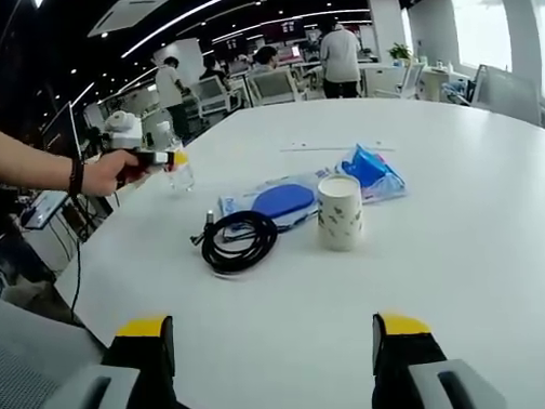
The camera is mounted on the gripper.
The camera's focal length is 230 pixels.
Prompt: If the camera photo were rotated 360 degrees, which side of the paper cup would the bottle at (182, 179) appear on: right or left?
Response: left

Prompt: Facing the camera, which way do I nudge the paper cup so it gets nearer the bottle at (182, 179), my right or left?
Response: right

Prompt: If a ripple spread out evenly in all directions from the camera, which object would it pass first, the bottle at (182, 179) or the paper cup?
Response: the paper cup

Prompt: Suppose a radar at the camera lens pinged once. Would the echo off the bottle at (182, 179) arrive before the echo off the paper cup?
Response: no

